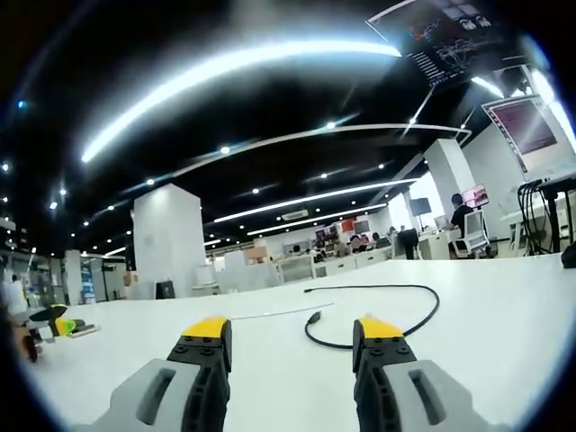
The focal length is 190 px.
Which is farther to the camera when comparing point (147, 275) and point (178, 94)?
point (147, 275)

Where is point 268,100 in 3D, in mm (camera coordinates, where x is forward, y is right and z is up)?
(2175, -298, 1761)

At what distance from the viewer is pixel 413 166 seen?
4491 millimetres

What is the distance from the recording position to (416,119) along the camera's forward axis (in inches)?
106.31

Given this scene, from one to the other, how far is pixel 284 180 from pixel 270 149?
1345 millimetres

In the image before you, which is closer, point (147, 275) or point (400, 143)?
point (147, 275)

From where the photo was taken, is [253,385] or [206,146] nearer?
[253,385]

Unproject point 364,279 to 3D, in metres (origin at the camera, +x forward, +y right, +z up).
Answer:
(0.707, 0.296, -0.204)

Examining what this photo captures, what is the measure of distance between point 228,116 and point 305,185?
3195 mm

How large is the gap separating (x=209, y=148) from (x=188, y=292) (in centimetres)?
244.1

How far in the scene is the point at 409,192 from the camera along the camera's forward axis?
5.658 meters

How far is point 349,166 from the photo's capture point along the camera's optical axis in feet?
14.810

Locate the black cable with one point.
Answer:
[438,302]

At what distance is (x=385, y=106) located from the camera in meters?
2.447

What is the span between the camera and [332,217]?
18.275ft

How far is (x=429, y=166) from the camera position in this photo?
3.392m

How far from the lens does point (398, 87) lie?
1.980 m

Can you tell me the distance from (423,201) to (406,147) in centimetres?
146.0
